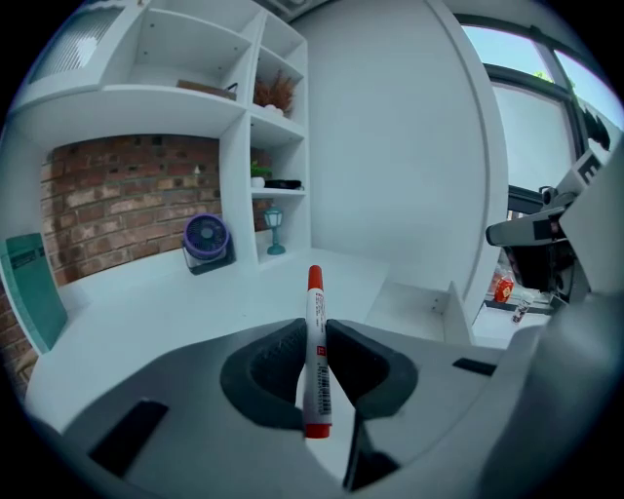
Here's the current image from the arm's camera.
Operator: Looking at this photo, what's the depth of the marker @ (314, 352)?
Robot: That's 93 millimetres.
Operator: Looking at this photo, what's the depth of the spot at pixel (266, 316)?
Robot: That's 260 millimetres.
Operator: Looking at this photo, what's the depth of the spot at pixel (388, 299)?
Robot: That's 471 millimetres.
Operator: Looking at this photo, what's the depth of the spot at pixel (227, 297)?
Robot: That's 309 millimetres.
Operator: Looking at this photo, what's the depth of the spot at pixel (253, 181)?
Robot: That's 457 millimetres.
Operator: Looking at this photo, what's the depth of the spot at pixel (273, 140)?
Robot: That's 536 millimetres.
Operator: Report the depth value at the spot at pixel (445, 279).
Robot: Maybe 506 millimetres.
